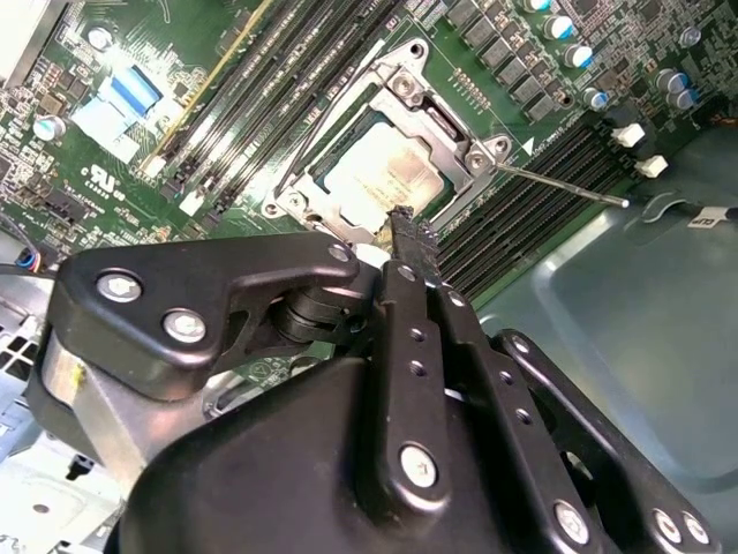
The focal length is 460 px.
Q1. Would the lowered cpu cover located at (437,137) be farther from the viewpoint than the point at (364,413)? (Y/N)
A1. Y

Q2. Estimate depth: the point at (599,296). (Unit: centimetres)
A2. approx. 20.0 centimetres

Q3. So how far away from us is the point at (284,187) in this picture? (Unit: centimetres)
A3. approx. 20.7 centimetres

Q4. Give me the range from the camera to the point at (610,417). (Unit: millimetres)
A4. approx. 162 millimetres

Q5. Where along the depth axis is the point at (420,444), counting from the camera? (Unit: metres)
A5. approx. 0.067 metres

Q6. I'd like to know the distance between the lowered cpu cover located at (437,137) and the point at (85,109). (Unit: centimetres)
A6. approx. 14.4 centimetres

